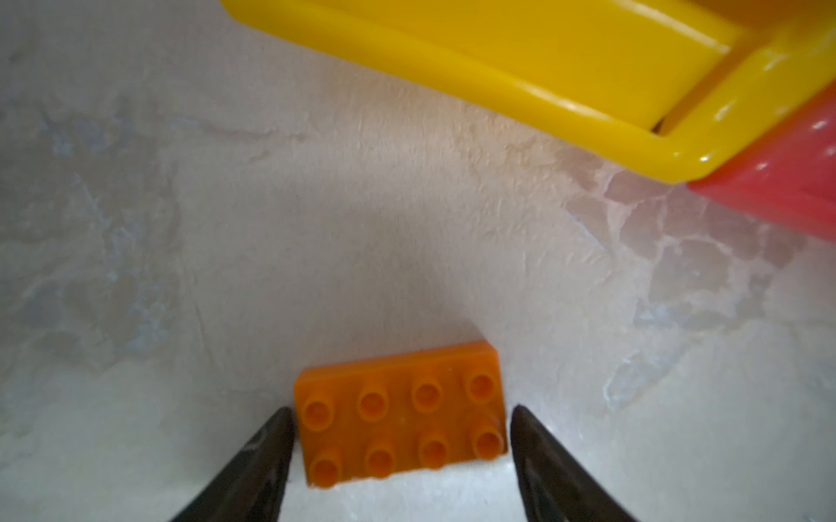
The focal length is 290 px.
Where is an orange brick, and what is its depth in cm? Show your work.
Location: (405, 412)
Endpoints: (299, 431), (502, 399)
Span in the image = √((502 - 299)² + (431 - 399)²) = 206 px
Real span ≈ 6.3 cm
Depth = focal length · real span / span in the image = 290 · 6.3 / 206 = 8.9 cm
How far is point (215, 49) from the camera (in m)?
0.093
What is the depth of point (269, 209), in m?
0.096
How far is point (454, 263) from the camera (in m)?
0.099
